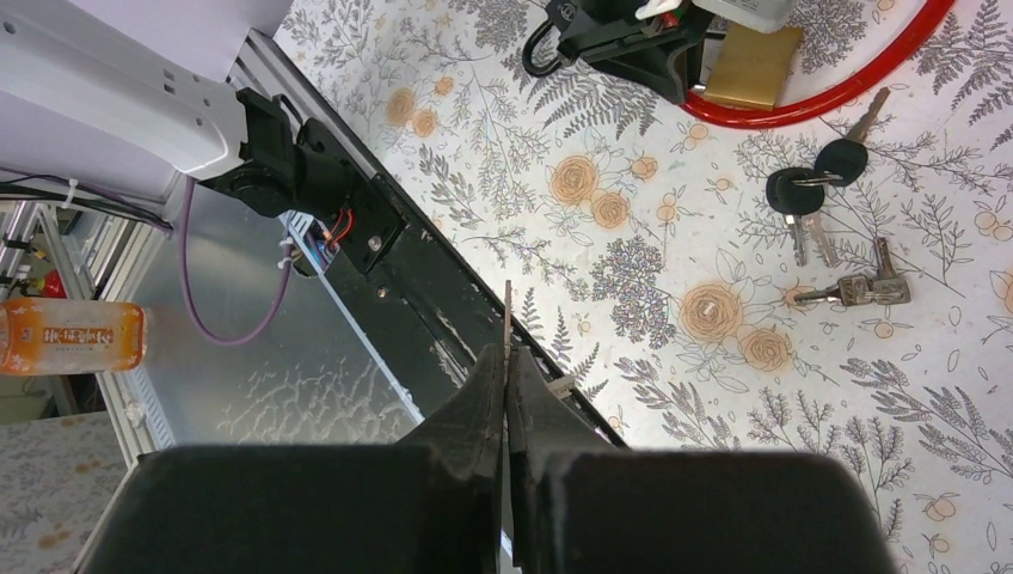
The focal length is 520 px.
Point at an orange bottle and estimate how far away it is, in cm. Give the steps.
Location: (65, 337)
Edge pixels: (73, 300), (73, 373)
Size in pixels = 373 - 300 = 73 px
Physical size ≈ 9.4 cm
Distance = focal length * physical size / size in pixels = 520 * 9.4 / 73 = 67.0 cm
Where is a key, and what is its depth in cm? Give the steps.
Location: (891, 292)
Edge pixels: (877, 237), (894, 304)
Size in pixels = sqrt((894 - 877)^2 + (304 - 237)^2) = 69 px
Physical size ≈ 4.1 cm
Distance = focal length * physical size / size in pixels = 520 * 4.1 / 69 = 30.9 cm
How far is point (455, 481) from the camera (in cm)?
4.2
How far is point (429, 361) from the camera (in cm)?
46.3
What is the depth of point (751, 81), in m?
0.33
